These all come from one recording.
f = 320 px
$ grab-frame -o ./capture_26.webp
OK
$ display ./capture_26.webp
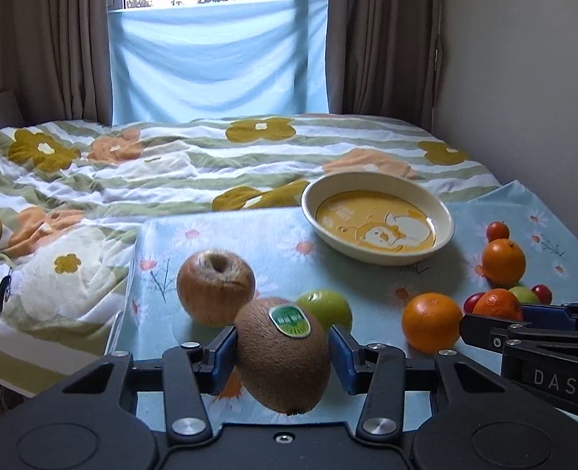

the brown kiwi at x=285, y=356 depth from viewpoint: 11.8 centimetres
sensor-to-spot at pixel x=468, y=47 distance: 110.1 centimetres
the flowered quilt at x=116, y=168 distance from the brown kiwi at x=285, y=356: 110.9 centimetres
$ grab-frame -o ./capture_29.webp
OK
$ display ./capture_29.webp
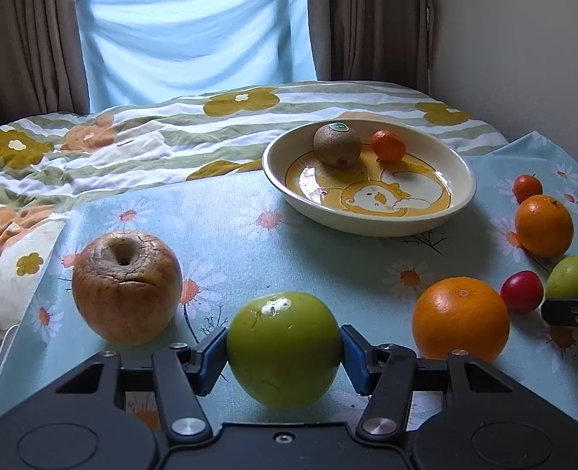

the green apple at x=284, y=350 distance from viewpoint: 11.6 centimetres
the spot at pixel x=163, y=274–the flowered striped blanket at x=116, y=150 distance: 88.4 centimetres
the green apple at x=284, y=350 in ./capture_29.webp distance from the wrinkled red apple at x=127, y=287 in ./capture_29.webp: 9.4 centimetres
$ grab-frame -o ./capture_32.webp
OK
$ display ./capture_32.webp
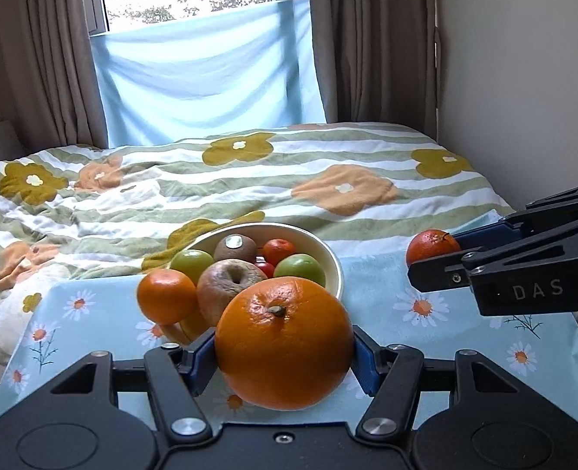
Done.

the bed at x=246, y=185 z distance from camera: 95.1 centimetres
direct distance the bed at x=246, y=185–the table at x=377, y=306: 69.3 centimetres
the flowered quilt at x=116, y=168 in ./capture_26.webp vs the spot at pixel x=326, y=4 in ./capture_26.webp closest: the flowered quilt at x=116, y=168 in ./capture_26.webp
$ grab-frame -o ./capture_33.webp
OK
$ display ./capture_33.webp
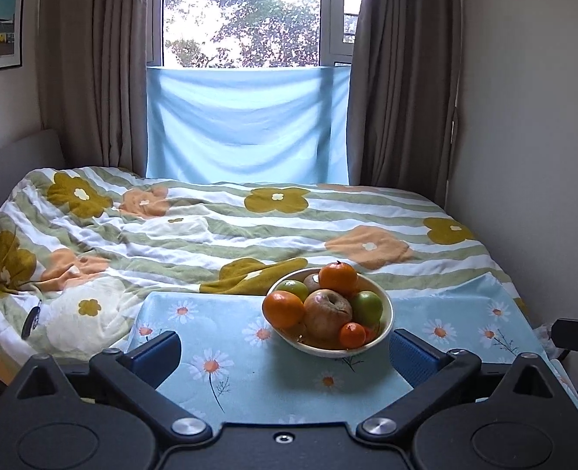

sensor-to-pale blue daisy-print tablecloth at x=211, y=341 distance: 45.4 centimetres
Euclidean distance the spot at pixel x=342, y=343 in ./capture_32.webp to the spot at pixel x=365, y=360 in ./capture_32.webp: 1.2 centimetres
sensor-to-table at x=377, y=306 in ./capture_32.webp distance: 33.3 centimetres
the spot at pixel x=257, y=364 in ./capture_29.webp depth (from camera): 11.7 centimetres
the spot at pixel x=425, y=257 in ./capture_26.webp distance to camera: 34.3 centimetres
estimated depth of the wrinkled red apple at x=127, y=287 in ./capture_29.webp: 15.5 centimetres
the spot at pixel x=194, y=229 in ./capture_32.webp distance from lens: 80.5 centimetres
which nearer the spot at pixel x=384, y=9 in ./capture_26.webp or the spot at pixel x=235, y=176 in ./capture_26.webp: the spot at pixel x=235, y=176 in ./capture_26.webp
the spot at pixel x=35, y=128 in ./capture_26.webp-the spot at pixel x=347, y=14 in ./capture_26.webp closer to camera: the spot at pixel x=35, y=128 in ./capture_26.webp
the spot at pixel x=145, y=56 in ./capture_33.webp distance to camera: 137.9 centimetres
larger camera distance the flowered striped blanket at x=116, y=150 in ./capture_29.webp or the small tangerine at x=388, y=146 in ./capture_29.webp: the flowered striped blanket
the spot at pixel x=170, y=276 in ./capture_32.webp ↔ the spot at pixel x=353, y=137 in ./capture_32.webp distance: 101.4 centimetres
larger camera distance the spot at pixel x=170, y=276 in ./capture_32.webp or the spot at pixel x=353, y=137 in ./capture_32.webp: the spot at pixel x=353, y=137 in ./capture_32.webp
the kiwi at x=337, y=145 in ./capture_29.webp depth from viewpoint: 30.8 centimetres
